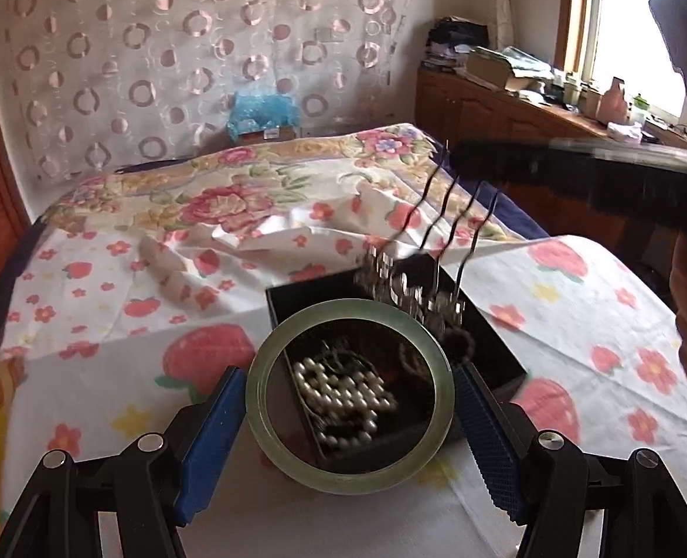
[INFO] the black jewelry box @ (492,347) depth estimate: 8.3 in.
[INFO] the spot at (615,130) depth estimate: 38.9 in.
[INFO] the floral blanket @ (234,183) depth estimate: 42.9 in.
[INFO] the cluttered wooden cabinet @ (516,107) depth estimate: 54.4 in.
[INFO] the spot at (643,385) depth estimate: 9.1 in.
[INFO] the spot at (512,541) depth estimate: 6.1 in.
